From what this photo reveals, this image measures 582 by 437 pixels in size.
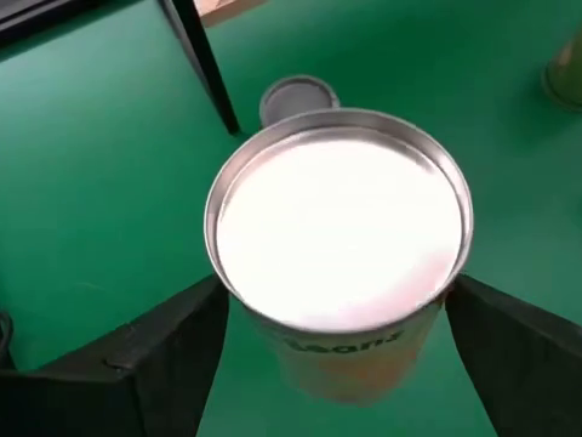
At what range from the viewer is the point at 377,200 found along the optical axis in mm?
100

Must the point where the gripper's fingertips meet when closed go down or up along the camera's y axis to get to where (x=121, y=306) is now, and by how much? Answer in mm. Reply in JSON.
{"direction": "down", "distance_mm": 54}

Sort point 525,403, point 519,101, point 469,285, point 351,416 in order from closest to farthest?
point 525,403 < point 469,285 < point 351,416 < point 519,101

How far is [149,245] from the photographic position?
34.3 centimetres

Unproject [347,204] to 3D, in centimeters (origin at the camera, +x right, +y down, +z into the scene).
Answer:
(1.5, -0.4, 10.1)

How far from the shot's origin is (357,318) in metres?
0.087

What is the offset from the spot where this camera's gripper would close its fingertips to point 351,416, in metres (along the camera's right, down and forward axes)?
(0.034, 0.136, 0.195)

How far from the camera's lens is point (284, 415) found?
306 millimetres

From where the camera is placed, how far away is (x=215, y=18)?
0.396 metres

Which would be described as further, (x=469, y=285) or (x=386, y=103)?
(x=386, y=103)

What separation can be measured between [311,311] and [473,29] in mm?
407

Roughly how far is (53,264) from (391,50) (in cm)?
36.7

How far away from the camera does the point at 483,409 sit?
0.989ft

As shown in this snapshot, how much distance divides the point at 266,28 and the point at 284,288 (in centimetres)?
36.5

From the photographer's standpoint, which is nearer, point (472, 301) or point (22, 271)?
point (472, 301)

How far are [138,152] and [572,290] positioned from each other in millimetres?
399

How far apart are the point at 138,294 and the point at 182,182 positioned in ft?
0.338

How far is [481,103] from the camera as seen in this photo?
1.201 feet

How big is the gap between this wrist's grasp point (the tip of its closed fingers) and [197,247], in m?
0.251

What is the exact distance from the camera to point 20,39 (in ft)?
1.305

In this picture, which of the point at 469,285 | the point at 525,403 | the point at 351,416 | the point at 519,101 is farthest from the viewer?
the point at 519,101

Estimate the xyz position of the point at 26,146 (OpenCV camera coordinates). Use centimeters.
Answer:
(-24.6, -6.7, 37.0)

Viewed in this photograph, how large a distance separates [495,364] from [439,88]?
1.125 feet

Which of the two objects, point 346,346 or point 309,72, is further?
point 309,72

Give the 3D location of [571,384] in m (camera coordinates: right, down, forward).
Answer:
(0.046, 0.027, 0.062)

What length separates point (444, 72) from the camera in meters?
0.375

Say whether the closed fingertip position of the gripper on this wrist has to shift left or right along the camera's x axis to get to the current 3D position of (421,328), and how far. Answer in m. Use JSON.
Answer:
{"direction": "right", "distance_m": 0.019}
